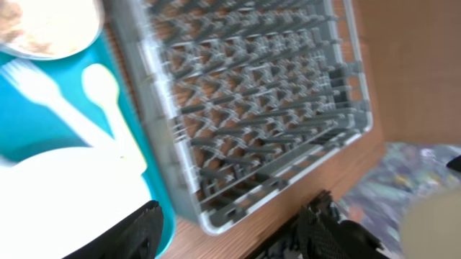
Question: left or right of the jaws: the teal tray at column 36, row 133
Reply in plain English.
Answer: Hmm, left.

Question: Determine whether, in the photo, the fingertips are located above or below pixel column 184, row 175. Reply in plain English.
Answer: In the photo, the fingertips are below pixel column 184, row 175.

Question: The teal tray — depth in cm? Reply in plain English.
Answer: Roughly 27.6 cm.

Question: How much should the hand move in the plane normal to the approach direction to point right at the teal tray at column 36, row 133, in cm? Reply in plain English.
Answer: Shift 23.2 cm to the left and 5.3 cm down.

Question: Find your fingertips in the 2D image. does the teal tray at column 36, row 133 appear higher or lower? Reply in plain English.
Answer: In the 2D image, the teal tray at column 36, row 133 appears higher than the fingertips.

